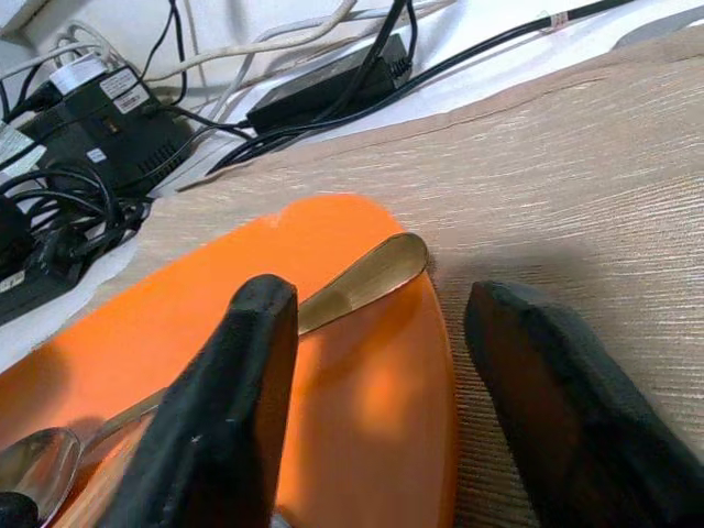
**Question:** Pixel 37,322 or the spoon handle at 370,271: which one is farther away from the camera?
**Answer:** Pixel 37,322

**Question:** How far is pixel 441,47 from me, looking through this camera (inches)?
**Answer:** 12.7 inches

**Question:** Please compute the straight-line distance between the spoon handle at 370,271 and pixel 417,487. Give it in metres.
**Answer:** 0.061 metres

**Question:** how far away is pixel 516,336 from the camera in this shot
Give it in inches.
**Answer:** 3.2 inches

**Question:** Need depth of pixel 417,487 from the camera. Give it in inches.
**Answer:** 3.4 inches

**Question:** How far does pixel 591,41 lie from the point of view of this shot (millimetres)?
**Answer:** 242 millimetres

